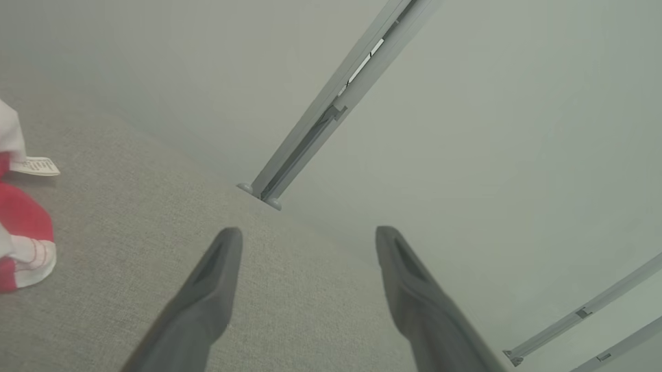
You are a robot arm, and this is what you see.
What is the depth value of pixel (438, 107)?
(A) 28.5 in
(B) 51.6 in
(A)
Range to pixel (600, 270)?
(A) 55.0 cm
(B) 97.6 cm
(B)
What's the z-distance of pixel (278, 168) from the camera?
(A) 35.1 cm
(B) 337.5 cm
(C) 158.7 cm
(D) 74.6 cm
(D)
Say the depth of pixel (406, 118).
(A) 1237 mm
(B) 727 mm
(B)
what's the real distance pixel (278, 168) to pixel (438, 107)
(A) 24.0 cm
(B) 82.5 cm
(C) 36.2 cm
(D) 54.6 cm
(C)
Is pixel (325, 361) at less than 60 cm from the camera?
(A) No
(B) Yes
(B)
